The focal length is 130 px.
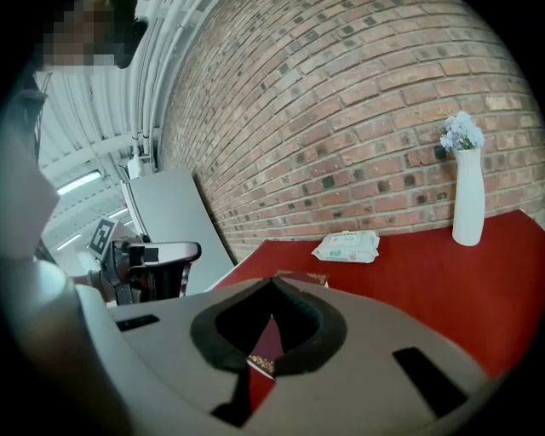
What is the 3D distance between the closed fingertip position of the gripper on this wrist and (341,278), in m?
0.30

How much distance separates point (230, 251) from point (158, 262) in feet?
3.83

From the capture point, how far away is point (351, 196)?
39.7cm

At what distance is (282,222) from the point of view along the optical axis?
2.113 feet

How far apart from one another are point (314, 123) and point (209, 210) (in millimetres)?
1089

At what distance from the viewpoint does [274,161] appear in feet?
1.72

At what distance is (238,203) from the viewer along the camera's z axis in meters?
0.81

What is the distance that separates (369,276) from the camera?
0.26m

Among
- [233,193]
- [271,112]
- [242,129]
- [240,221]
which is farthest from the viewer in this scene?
[240,221]

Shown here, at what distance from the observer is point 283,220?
63.3 cm

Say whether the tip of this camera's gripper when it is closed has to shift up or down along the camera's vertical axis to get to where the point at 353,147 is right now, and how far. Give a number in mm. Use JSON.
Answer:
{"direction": "up", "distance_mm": 266}

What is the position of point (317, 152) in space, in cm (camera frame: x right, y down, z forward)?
(15.9, -22.2, 40.8)

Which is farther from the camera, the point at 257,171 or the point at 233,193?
the point at 233,193

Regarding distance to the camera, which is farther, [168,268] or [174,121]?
[174,121]

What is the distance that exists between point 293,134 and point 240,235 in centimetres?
76.2

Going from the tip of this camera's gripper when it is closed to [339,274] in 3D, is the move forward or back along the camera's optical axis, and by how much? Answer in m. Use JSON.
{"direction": "forward", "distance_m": 0.208}

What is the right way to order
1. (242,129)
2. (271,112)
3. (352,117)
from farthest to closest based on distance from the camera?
(242,129), (271,112), (352,117)

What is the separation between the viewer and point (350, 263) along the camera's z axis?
33.1 cm

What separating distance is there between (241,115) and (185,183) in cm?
71.5

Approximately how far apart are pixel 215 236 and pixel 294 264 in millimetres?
824

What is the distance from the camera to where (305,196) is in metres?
0.51

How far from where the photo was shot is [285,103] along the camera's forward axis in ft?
1.27

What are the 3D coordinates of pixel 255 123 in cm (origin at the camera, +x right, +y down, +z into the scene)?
(-6.9, -41.4, 49.5)

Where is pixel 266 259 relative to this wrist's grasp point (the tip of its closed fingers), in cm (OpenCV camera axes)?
(-1.7, 14.1, 45.9)

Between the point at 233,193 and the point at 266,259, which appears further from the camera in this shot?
the point at 233,193

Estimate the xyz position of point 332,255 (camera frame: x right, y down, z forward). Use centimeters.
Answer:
(18.6, 11.8, 36.2)

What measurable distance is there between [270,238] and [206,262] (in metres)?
0.61
